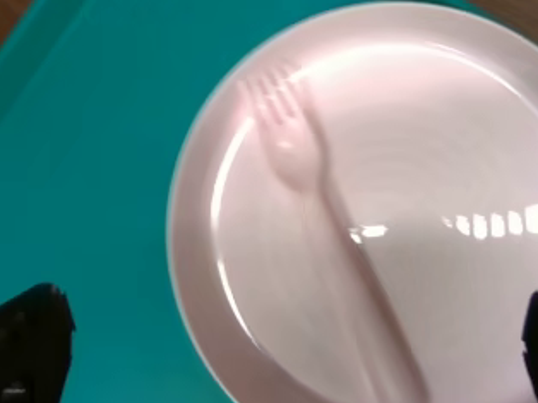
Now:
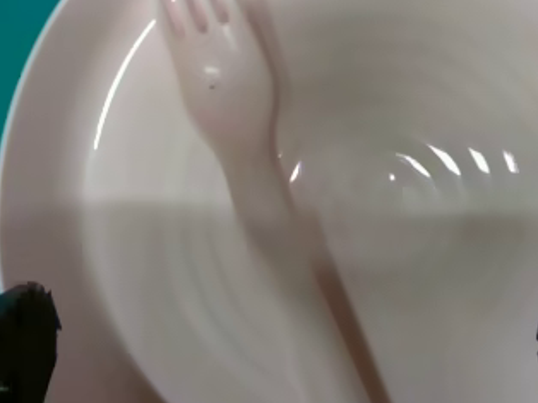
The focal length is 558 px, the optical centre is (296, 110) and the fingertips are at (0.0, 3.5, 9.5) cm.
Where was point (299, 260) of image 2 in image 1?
[347, 262]
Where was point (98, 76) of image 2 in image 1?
[221, 154]
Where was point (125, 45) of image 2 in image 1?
[235, 135]
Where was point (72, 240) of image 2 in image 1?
[209, 257]
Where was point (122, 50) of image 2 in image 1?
[233, 138]
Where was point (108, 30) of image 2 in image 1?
[226, 128]
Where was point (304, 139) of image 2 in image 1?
[343, 182]
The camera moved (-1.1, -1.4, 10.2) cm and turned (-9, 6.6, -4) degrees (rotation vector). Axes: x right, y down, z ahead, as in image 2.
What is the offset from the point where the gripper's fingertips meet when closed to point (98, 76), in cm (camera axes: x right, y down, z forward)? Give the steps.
In image 1: (221, 154)
Lens distortion: small
Without the rotation = (221, 154) rotated by (9, -6.6, 4) degrees = (154, 58)
Disparity in x = 154 - 98 = 56 px
Pixels from centre = 154 - 296 = -142 px
Depth = (focal length · move right - pixels from centre · move ahead) / disparity = (558 · (-1.1) - (-142) · 10.2) / 56 = (-613.8 - (-1448.4)) / 56 = 834.6 / 56 = 14.9 cm
Right of the camera = (x - centre x) · depth / focal length = (98 - 296) · 14.9 / 558 = -5.3 cm
Down from the camera = (y - centre y) · depth / focal length = (76 - 110) · 14.9 / 558 = -0.9 cm
From the fingertips = (right, down, depth) - fingertips = (-5.3, -0.9, 14.9) - (0.0, 3.5, 9.5) = (-5.3, -4.4, 5.4) cm
Between the fingers? no
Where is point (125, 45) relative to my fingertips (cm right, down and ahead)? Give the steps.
In image 1: (235, 135)
Lens distortion: small
Without the rotation = (235, 135) rotated by (9, -6.6, 4) degrees = (170, 40)
Disparity in x = 170 - 125 = 45 px
Pixels from centre = 170 - 296 = -126 px
Depth = (focal length · move right - pixels from centre · move ahead) / disparity = (558 · (-1.1) - (-126) · 10.2) / 45 = (-613.8 - (-1285.2)) / 45 = 671.4 / 45 = 14.9 cm
Right of the camera = (x - centre x) · depth / focal length = (125 - 296) · 14.9 / 558 = -4.6 cm
Down from the camera = (y - centre y) · depth / focal length = (45 - 110) · 14.9 / 558 = -1.7 cm
From the fingertips = (right, down, depth) - fingertips = (-4.6, -1.7, 14.9) - (0.0, 3.5, 9.5) = (-4.6, -5.2, 5.4) cm
Between the fingers? no
